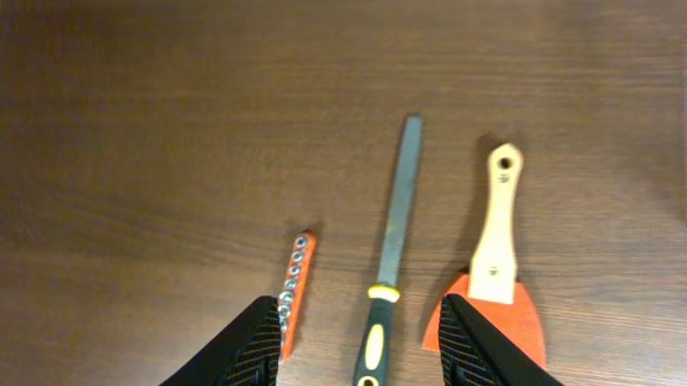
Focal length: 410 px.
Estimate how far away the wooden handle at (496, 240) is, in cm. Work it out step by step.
True size ≈ 12.9 cm
Opposite edges: (489, 300), (509, 144)
Apparent size = √((509 − 489)² + (300 − 144)²) = 157 px
Distance = focal length × true size / apparent size = 410 × 12.9 / 157 = 33.7 cm
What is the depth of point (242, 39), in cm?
41.0
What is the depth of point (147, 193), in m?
0.42
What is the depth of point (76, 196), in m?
0.44
